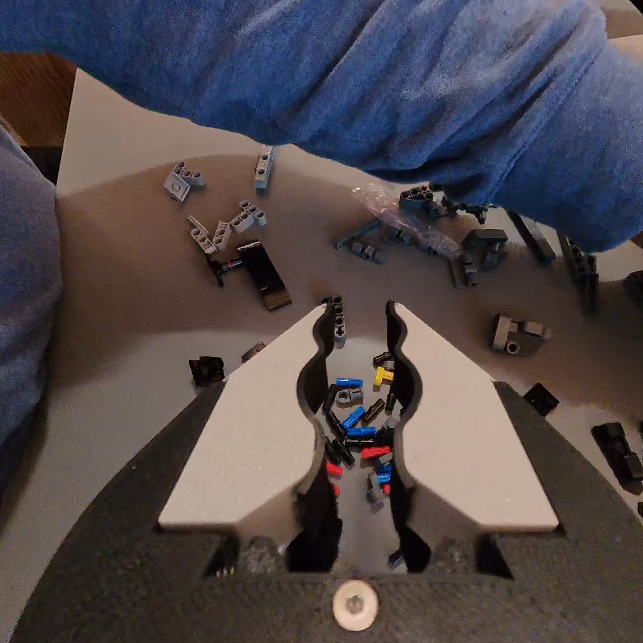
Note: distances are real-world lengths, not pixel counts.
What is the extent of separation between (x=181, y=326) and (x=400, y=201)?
180mm

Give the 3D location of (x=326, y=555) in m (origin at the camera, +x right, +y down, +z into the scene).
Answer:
(0.004, 0.118, 0.185)

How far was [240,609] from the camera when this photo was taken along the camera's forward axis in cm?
4.8

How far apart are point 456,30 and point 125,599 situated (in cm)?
21.1

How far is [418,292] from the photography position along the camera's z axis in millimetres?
255

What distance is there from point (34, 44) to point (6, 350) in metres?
0.15

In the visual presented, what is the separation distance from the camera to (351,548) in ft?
0.61

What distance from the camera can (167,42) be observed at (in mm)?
182

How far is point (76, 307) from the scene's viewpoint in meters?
0.27

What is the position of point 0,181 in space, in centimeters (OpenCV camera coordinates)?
(-18.0, -7.8, 24.3)

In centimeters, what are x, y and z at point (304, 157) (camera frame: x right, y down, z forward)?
(-1.1, -13.5, 32.6)

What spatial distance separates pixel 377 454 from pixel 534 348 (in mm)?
120

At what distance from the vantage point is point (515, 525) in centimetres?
5.8

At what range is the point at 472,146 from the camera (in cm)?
17.8

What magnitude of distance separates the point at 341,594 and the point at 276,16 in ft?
0.66

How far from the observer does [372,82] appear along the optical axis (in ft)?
0.57

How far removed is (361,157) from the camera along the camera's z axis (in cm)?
20.5
